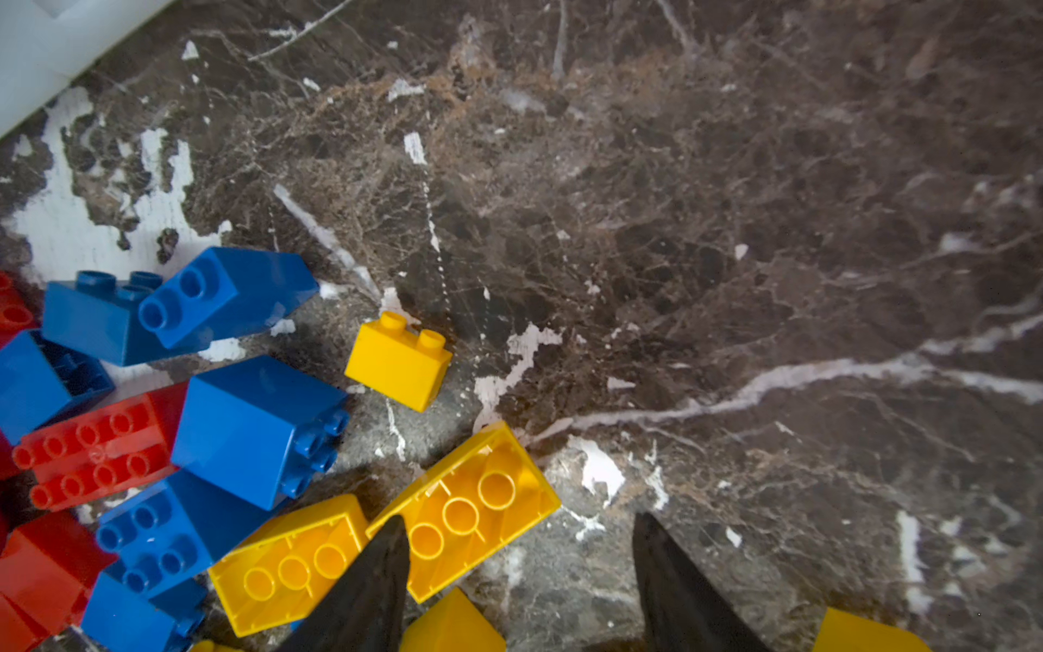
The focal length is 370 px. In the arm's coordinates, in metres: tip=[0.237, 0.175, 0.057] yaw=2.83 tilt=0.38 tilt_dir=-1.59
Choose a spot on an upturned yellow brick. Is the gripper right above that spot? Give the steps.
Upturned yellow brick: at (480, 508)
Where the gripper would land: (529, 474)
Offset right in the picture ≈ -0.017 m
Offset up in the picture ≈ -0.014 m
Picture right, in the arm's axes = (cos(yaw), sin(yaw)) = (cos(2.83), sin(2.83)) = (-0.952, 0.307)
Picture up, in the arm's axes = (-sin(yaw), cos(yaw)) = (-0.307, -0.952)
Move = offset right * picture right + offset up * picture up = -0.017 * (-0.952, 0.307) + (-0.014) * (-0.307, -0.952) = (0.020, 0.008) m
Target = tip + move = (0.237, 0.175) + (0.020, 0.008) = (0.257, 0.183) m
Distance to move = sqrt(0.020^2 + 0.008^2) = 0.022 m
Lined up (within 0.02 m)? 0.022 >= 0.02, so no
